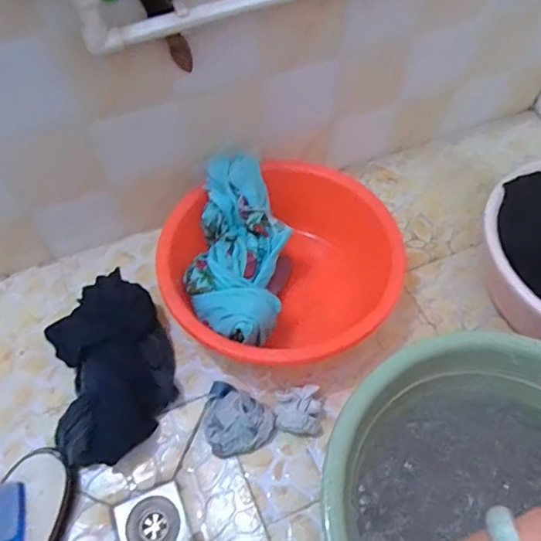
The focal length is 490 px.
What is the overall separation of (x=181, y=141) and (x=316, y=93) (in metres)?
0.266

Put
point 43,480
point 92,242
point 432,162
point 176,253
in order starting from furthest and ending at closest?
point 432,162
point 92,242
point 176,253
point 43,480

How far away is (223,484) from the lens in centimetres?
72.2

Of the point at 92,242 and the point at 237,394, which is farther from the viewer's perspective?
the point at 92,242

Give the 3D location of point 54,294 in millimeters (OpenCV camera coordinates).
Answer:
(-392, 44, 883)

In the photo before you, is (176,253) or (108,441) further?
(176,253)

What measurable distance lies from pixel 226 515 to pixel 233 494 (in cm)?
3.0

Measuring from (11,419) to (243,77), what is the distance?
0.651 m

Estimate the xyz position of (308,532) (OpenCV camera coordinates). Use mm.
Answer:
(54, 368, 684)

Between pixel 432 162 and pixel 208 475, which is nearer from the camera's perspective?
pixel 208 475

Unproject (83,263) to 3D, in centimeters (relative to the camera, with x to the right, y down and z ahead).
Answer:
(-35.3, -1.2, 92.1)

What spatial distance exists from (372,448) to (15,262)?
0.695 meters

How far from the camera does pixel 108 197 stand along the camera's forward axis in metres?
0.874

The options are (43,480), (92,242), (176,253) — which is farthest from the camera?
(92,242)

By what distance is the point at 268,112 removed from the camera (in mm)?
906

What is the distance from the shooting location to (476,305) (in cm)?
86.4

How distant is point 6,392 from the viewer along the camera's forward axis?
29.95 inches

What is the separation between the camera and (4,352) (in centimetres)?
80.1

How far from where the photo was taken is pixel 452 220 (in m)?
0.974

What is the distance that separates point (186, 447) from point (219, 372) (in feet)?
0.412

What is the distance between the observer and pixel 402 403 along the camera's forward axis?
0.690 m

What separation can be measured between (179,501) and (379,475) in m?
0.291

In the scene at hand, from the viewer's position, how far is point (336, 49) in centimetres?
82.8
